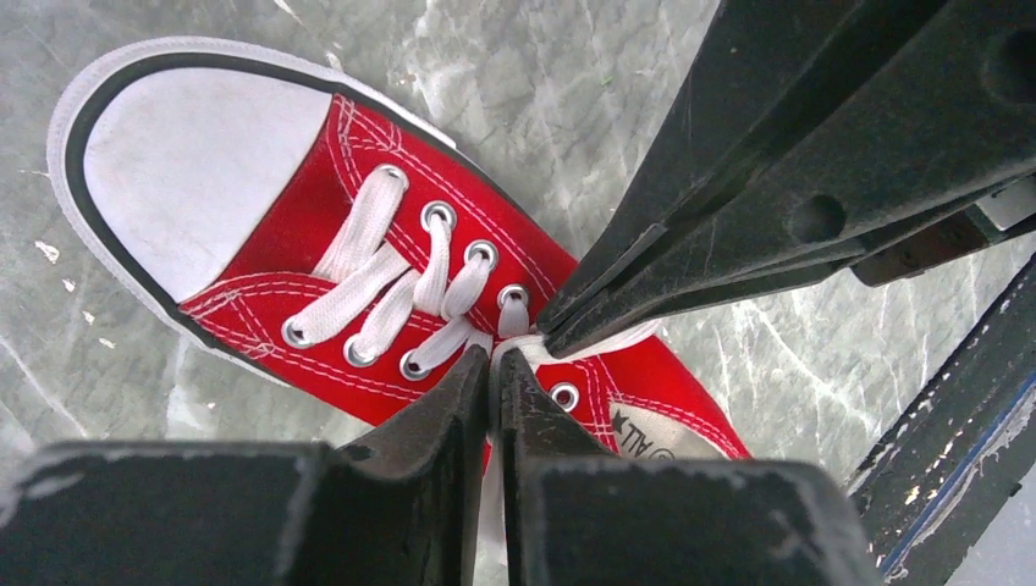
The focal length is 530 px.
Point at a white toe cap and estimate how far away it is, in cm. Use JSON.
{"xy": [203, 134], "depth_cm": 12.3}
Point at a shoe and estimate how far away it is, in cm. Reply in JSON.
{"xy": [279, 206], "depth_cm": 13.1}
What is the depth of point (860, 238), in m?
0.114
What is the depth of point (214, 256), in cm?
12.8
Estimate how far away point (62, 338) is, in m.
0.156
